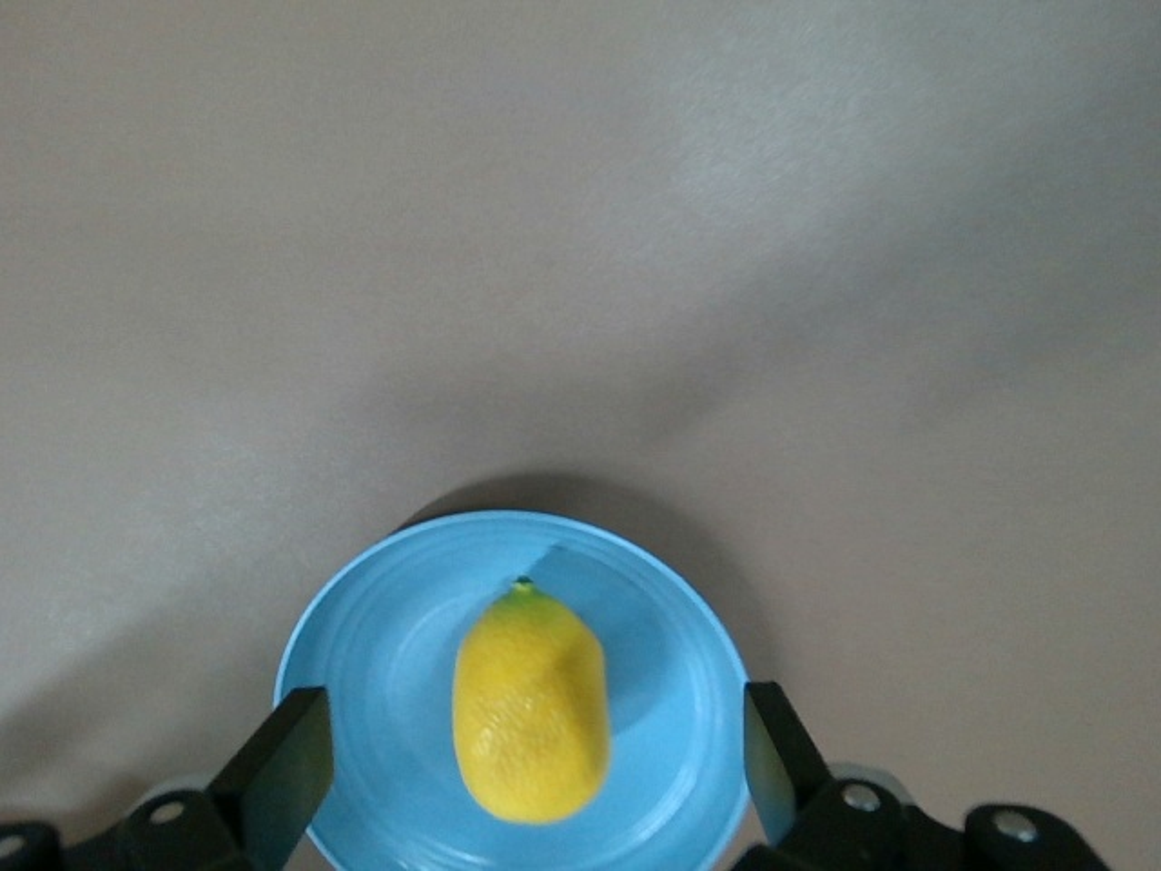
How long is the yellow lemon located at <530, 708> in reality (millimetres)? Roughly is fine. approximately 86mm
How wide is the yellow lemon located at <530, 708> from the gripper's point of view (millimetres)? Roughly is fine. approximately 56mm
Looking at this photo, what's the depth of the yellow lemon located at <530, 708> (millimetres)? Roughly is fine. approximately 242mm
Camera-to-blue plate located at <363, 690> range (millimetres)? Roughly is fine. approximately 299mm
